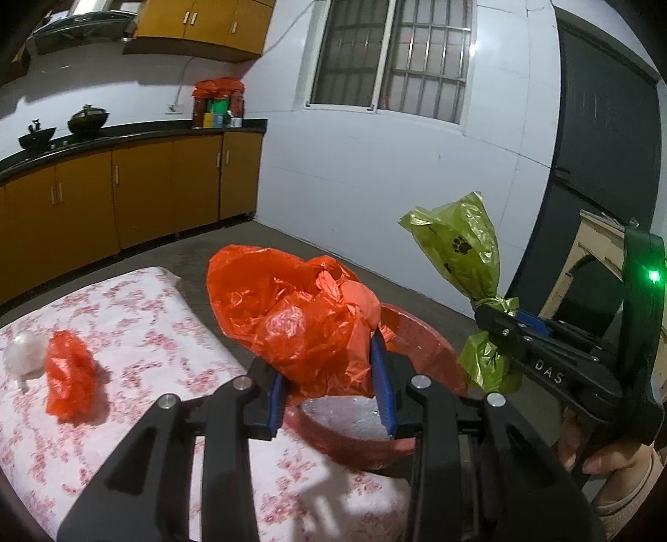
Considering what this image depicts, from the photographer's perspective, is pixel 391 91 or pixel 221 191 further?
pixel 221 191

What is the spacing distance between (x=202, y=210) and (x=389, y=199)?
1.292 meters

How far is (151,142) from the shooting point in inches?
43.27

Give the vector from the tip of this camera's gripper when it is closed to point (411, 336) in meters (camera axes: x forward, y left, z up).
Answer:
(0.285, -0.136, -0.075)

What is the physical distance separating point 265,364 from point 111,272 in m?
1.662

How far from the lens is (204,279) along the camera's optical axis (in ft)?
4.145

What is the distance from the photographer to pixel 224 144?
1533mm

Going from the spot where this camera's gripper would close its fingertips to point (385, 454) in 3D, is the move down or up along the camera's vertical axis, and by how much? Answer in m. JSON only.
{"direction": "down", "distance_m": 0.139}

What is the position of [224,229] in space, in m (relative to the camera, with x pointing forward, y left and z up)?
(1.865, 0.843, 0.335)

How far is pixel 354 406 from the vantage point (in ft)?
0.954

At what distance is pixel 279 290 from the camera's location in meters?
0.109

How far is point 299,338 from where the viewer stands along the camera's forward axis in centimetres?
8.4

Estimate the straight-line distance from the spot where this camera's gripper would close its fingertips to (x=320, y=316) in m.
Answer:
0.044

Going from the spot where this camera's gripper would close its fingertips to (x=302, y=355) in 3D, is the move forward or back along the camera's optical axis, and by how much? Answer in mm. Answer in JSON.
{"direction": "back", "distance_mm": 48}

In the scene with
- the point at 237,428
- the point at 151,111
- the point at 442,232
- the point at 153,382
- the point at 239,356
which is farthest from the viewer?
the point at 151,111

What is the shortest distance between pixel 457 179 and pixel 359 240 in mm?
718

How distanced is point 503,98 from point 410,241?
38.70 inches

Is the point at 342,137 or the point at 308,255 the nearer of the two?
the point at 342,137

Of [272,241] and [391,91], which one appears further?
[272,241]

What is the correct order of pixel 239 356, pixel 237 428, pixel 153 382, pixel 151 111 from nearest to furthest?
pixel 237 428 → pixel 153 382 → pixel 239 356 → pixel 151 111

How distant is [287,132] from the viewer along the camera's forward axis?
164.7cm

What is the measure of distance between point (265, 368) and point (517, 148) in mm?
1377

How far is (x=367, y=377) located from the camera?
94 mm

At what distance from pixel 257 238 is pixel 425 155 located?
1272 millimetres

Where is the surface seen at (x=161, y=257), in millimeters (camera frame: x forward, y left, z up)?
(1363, 1078, 94)

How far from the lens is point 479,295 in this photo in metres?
0.189

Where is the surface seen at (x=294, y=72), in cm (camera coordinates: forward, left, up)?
(143.5, 27.1, 145.6)
